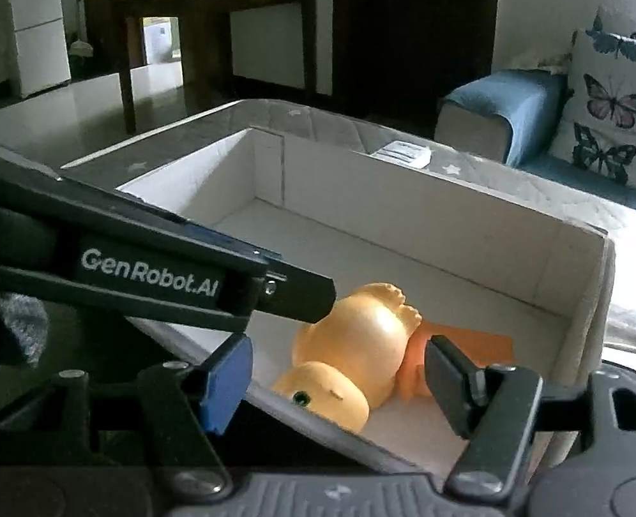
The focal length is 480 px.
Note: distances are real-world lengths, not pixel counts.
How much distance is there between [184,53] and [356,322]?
329.9cm

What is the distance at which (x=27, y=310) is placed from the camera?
0.113m

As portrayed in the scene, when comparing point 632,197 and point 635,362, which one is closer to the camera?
point 635,362

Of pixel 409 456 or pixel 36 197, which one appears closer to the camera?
pixel 36 197

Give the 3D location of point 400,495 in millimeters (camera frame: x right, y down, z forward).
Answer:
(10, 30, 54)

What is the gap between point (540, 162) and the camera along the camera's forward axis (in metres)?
1.280

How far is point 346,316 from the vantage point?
22.4cm

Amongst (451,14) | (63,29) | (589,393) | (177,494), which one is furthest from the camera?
(63,29)

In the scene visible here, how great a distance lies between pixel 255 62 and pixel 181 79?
3.234 feet

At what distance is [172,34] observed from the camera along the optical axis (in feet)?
12.019

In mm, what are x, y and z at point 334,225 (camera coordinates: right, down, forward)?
(13, -26, 376)

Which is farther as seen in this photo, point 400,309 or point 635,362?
point 635,362

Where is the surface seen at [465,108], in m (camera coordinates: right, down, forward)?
(0.378, -0.384, 1.140)

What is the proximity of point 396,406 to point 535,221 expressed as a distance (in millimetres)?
141

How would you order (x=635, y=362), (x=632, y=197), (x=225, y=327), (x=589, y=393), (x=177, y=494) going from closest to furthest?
(x=177, y=494) → (x=589, y=393) → (x=225, y=327) → (x=635, y=362) → (x=632, y=197)

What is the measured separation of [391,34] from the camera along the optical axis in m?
2.276

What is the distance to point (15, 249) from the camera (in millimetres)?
71

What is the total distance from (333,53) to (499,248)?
2.328 m

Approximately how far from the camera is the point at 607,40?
47.12 inches

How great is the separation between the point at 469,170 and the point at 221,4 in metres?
1.869

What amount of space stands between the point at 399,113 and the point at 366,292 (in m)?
2.296

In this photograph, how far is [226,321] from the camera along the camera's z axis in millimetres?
111

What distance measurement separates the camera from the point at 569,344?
0.786 feet
